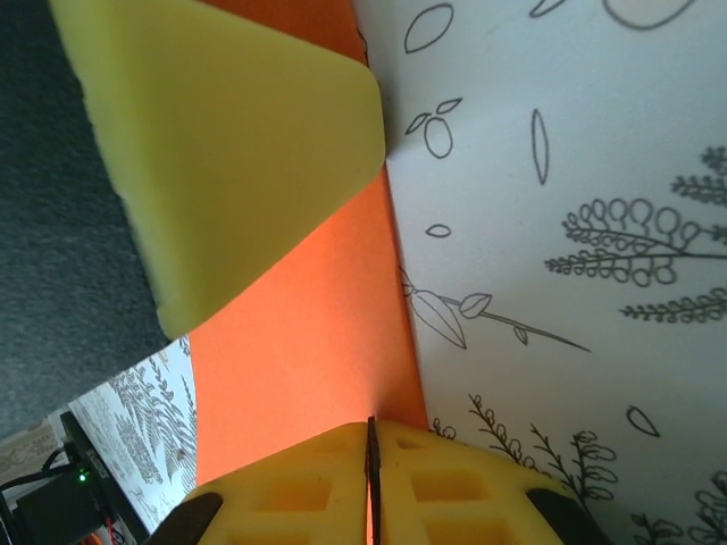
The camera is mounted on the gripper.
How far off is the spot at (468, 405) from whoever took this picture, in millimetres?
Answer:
74 mm
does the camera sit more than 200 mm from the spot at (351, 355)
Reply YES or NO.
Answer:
NO
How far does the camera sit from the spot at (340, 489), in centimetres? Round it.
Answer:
6 cm
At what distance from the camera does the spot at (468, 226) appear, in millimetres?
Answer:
63 mm
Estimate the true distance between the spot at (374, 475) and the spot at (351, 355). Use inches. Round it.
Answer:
1 in
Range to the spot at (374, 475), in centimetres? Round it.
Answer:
8 cm
